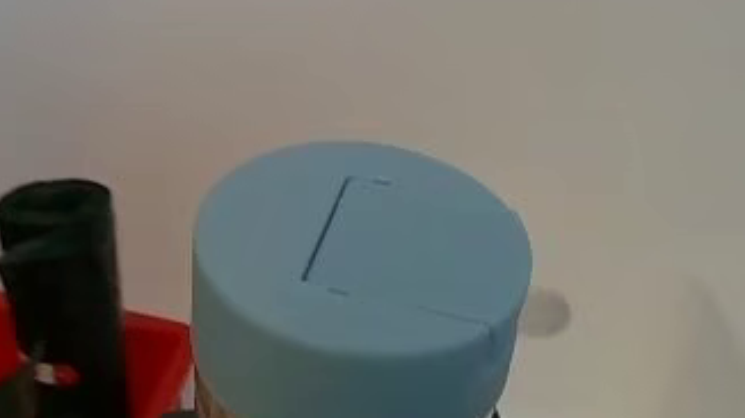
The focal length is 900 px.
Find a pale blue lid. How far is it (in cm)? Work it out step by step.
Position in the image: (362, 272)
Opposite edges: (195, 278), (514, 323)
Size in pixels = sqrt((514 - 195)^2 + (323 - 278)^2) = 322 px
Actual size: about 4.0 cm
Distance = focal length * actual size / size in pixels = 900 * 4.0 / 322 = 11.2 cm
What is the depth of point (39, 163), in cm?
53.2
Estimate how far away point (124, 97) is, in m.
0.502
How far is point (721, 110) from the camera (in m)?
0.445
